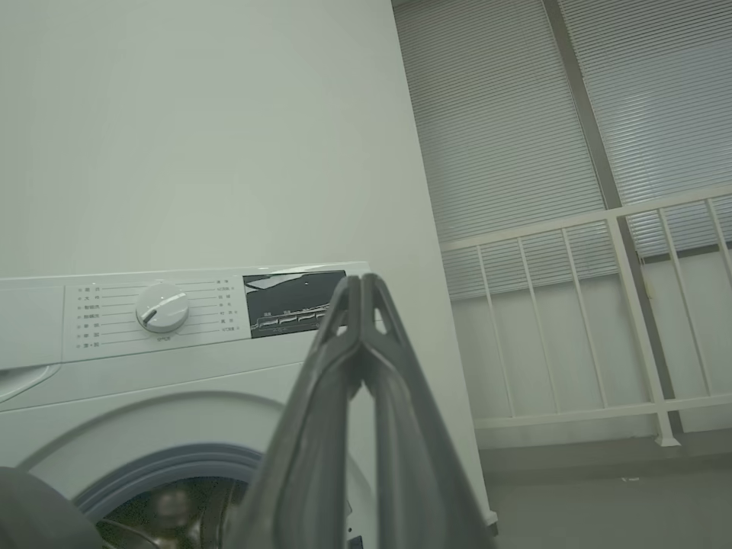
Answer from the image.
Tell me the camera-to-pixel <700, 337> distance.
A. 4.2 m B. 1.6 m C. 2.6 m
B
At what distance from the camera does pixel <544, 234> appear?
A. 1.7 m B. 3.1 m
A
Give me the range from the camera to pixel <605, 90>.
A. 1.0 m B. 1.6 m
B
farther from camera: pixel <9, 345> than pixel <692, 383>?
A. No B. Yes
A
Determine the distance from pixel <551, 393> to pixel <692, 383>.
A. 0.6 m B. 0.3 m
A
